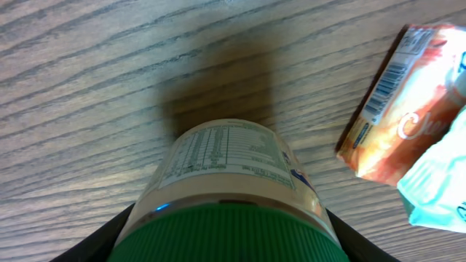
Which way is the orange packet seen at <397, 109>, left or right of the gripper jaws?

right

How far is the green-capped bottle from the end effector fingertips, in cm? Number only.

3.2

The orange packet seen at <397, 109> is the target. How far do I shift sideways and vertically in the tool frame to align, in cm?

right: 7.7, up: 3.5

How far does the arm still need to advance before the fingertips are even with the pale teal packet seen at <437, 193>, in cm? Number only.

1.0

